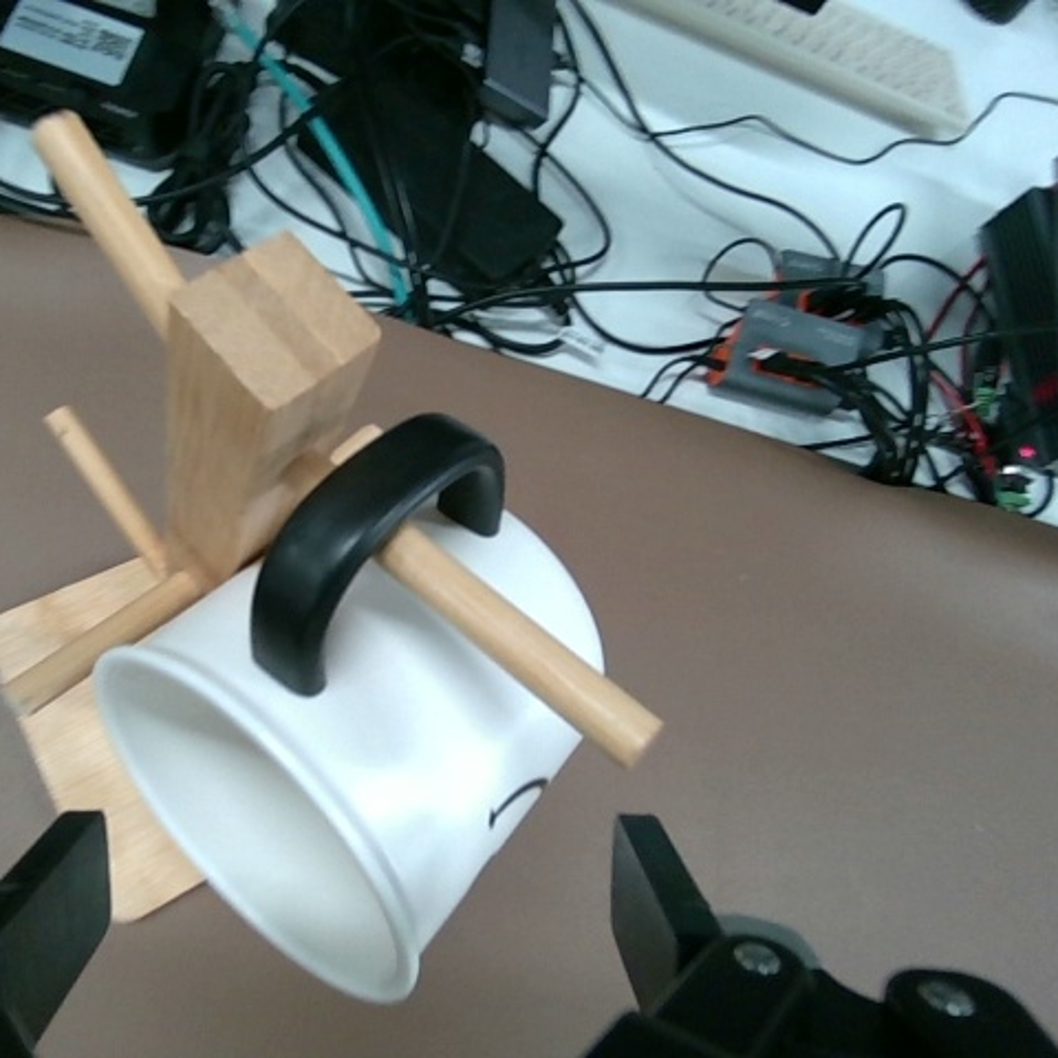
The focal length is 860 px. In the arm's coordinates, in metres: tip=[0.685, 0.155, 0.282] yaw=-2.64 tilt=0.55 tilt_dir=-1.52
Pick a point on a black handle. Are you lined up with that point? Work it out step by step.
Black handle: pixel (430, 457)
Spot straight below the gripper: (361, 861)
Offset right in the image ~ 0.004 m
Offset up in the image ~ 0.067 m
Image right, in the arm's axes = (cos(yaw), sin(yaw)) = (cos(-2.64), sin(-2.64)) = (-0.877, -0.481)
Image up, in the arm's axes = (-sin(yaw), cos(yaw)) = (0.481, -0.877)
Move = offset right * image right + offset up * image up = 0.004 * (-0.877, -0.481) + 0.067 * (0.481, -0.877) = (0.029, -0.061) m
Goal = tip + move = (0.685, 0.155) + (0.029, -0.061) = (0.714, 0.094) m
Length of the move = sqrt(0.029**2 + (-0.061)**2) = 0.068 m
Lined up (within 0.02 m)? 0.068 >= 0.02, so no
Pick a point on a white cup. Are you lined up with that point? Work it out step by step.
White cup: pixel (342, 814)
Spot straight below the gripper: (361, 861)
Offset right in the image ~ -0.006 m
Offset up in the image ~ 0.007 m
Image right, in the arm's axes = (cos(yaw), sin(yaw)) = (cos(-2.64), sin(-2.64)) = (-0.877, -0.481)
Image up, in the arm's axes = (-sin(yaw), cos(yaw)) = (0.481, -0.877)
Move = offset right * image right + offset up * image up = -0.006 * (-0.877, -0.481) + 0.007 * (0.481, -0.877) = (0.009, -0.003) m
Goal = tip + move = (0.685, 0.155) + (0.009, -0.003) = (0.694, 0.152) m
Length of the move = sqrt(0.009**2 + (-0.003)**2) = 0.009 m
Lined up (within 0.02 m)? 0.009 < 0.02, so yes
